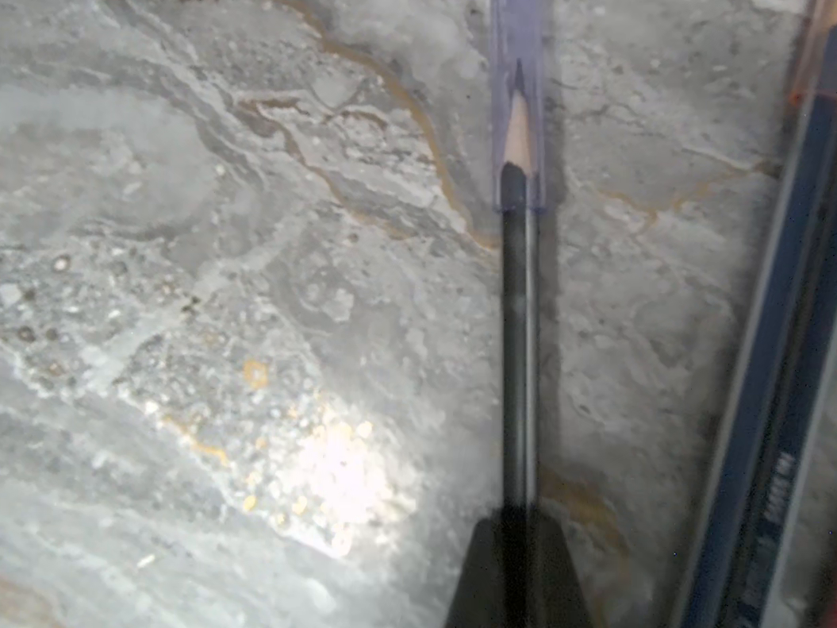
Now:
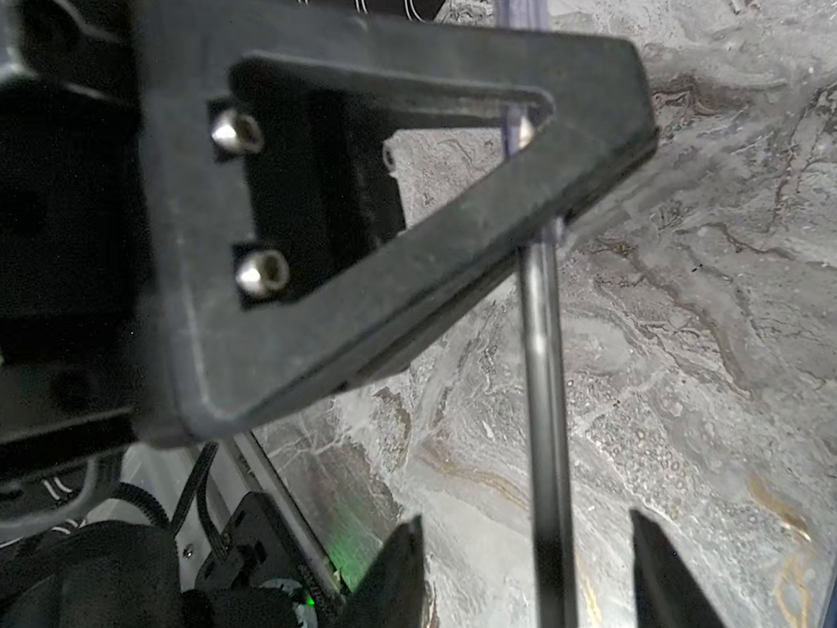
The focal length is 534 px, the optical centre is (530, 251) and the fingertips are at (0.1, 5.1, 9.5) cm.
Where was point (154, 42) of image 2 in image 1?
out of view
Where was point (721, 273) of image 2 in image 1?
out of view
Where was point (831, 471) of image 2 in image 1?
[663, 402]
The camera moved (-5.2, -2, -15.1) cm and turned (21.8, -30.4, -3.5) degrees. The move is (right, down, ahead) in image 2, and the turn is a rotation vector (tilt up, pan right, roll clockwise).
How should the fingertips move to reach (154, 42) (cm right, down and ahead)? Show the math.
Same point in image 1: out of view, so can't triangulate
Estimated depth: about 8.4 cm
Right of the camera: about -5.9 cm
Down from the camera: about -3.1 cm
Offset = (right, down, depth) - fingertips = (-5.9, -3.1, 8.4) - (0.1, 5.1, 9.5) = (-6.0, -8.2, -1.1) cm
Between the fingers? no
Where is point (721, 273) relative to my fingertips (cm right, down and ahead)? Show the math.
Same point in image 1: out of view, so can't triangulate
Estimated depth: about 26.5 cm
Right of the camera = (x - centre x) * depth / focal length = (721 - 530) * 26.5 / 534 = 9.5 cm
Down from the camera = (y - centre y) * depth / focal length = (273 - 251) * 26.5 / 534 = 1.1 cm
Offset = (right, down, depth) - fingertips = (9.5, 1.1, 26.5) - (0.1, 5.1, 9.5) = (9.4, -4.0, 17.0) cm
Between the fingers? no
